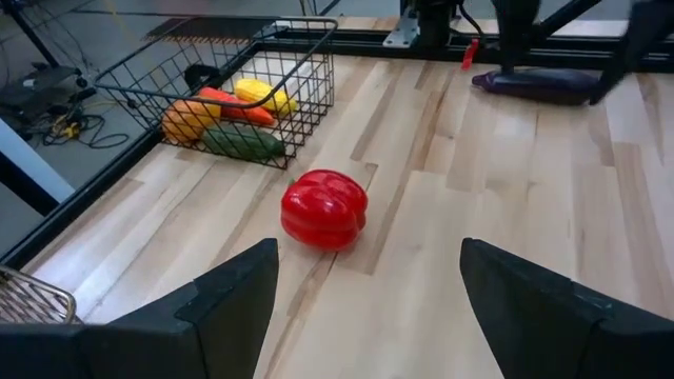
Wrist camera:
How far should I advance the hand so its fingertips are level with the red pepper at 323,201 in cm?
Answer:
20.6 cm.
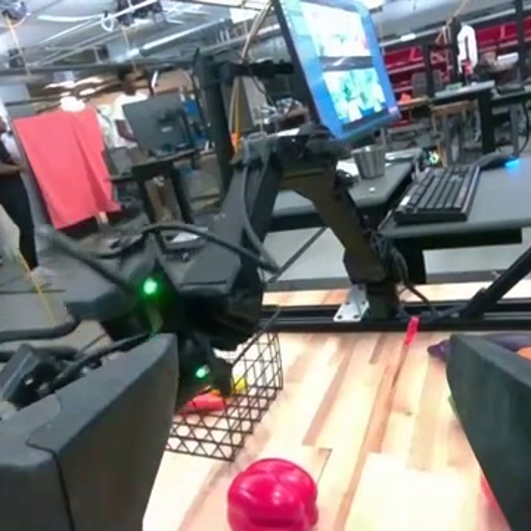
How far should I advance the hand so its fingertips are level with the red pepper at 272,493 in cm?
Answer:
24.9 cm.
